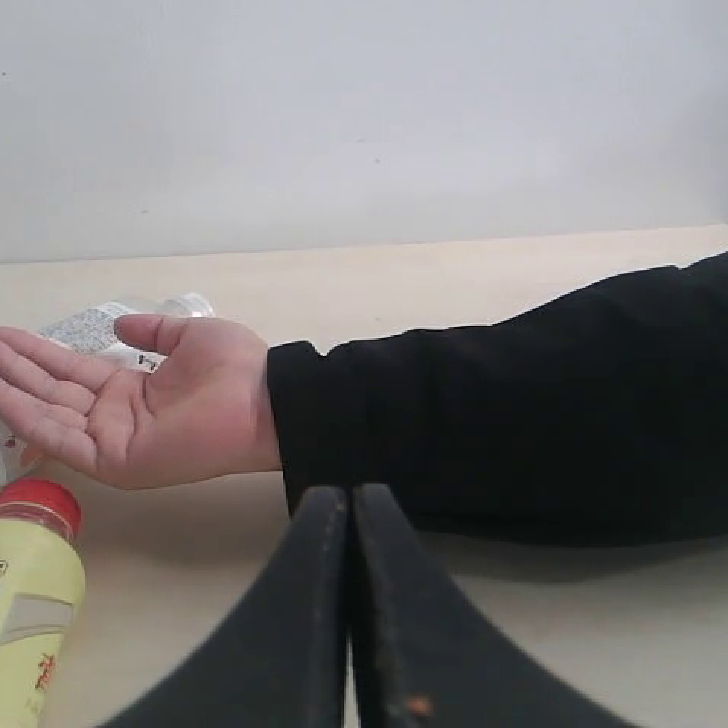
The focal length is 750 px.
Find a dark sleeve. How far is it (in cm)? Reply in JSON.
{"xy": [651, 407], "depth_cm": 29.5}
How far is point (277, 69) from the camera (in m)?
0.619
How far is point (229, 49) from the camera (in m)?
0.608
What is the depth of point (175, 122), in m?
0.637
